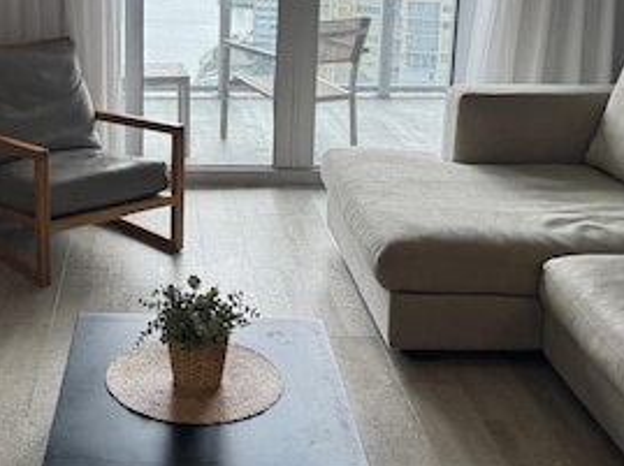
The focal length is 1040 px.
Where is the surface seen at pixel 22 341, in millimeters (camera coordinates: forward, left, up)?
(3212, 902, -344)

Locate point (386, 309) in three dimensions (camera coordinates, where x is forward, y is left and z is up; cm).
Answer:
(325, -21, -22)

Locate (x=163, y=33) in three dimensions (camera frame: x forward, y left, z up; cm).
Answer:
(467, 67, 91)

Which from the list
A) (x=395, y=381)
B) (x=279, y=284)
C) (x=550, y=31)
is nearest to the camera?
(x=395, y=381)

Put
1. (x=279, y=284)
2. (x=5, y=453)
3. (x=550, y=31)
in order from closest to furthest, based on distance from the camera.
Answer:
1. (x=5, y=453)
2. (x=279, y=284)
3. (x=550, y=31)

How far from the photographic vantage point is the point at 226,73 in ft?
15.7

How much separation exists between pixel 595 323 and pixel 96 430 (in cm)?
131

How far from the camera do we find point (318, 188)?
4.90m

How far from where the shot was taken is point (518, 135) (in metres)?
3.92

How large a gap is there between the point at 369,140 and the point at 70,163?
1640 mm

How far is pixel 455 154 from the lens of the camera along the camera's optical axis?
3942mm

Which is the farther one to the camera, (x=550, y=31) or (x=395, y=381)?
(x=550, y=31)

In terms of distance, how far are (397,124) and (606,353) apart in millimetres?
2458

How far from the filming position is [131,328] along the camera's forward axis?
8.47 ft

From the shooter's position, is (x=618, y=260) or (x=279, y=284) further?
(x=279, y=284)

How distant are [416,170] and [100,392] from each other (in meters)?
1.80

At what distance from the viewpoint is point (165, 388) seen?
7.48ft

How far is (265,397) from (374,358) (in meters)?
1.04

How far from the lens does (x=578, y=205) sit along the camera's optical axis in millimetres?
3470

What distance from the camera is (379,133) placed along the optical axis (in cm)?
498

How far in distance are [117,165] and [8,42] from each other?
0.90 meters

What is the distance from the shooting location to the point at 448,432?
2.91 m

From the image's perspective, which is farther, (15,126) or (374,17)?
(374,17)
